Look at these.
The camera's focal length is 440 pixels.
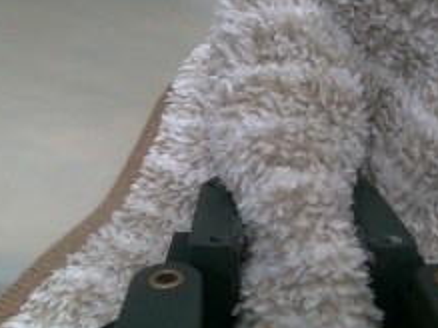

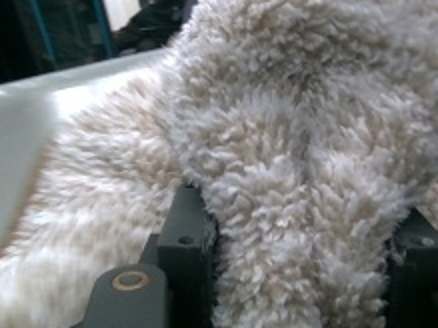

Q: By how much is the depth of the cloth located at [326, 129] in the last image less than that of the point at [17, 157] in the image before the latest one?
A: 8.9 cm
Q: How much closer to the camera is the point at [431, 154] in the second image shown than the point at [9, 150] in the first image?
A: 9.6 cm
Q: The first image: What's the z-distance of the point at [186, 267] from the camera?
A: 7.3 cm
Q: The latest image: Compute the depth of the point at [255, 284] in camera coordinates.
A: 7.5 cm
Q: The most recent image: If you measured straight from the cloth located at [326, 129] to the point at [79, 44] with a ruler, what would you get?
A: 235.9 cm
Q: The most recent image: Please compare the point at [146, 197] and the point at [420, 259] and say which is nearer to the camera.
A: the point at [420, 259]
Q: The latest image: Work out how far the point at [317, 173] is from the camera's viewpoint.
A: 8.1 cm
